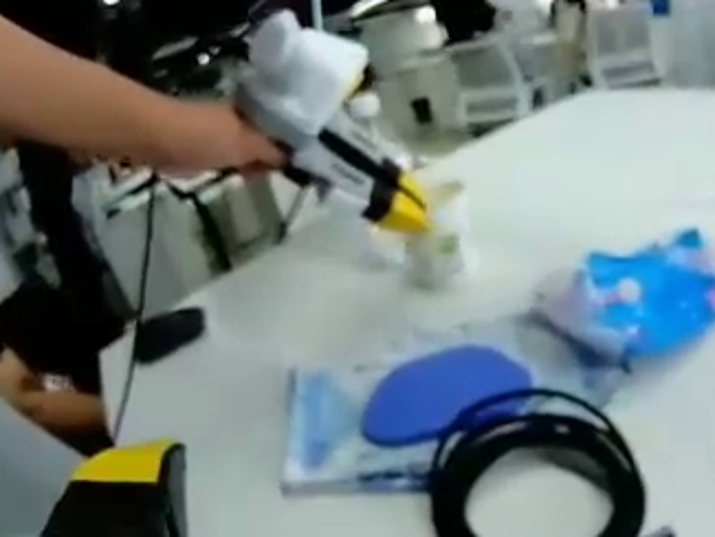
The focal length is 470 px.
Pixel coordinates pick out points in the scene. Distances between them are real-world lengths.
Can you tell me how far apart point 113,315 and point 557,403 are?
2.131 m

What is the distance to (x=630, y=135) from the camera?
2.046 ft

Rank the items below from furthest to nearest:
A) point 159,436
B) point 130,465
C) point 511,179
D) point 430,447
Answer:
point 511,179 > point 159,436 > point 430,447 > point 130,465

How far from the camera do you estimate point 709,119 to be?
1.912ft

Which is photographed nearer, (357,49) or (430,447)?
(430,447)

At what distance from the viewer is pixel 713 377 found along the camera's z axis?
0.212 metres

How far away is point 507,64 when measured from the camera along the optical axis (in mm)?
2380

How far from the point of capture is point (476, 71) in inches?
100.84

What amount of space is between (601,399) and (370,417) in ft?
0.470

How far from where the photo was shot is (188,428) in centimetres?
35.8

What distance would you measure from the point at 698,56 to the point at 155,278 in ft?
6.647

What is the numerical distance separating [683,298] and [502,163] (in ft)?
1.532

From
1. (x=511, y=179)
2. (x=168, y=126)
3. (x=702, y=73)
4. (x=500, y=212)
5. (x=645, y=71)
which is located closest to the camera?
(x=168, y=126)

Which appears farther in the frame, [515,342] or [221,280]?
[221,280]

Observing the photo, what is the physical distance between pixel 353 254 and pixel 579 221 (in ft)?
0.865

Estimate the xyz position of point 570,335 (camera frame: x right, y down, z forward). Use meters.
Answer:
(0.131, 0.043, 0.267)

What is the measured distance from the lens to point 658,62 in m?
2.283

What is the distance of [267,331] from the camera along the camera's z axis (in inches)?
18.20

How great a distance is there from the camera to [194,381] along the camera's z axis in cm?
41.8

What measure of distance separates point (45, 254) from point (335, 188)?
223.1cm

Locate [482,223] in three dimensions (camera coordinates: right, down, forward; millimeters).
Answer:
(142, -51, 517)

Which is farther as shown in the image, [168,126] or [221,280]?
[221,280]

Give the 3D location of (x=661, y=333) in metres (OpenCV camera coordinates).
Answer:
(0.180, 0.042, 0.236)
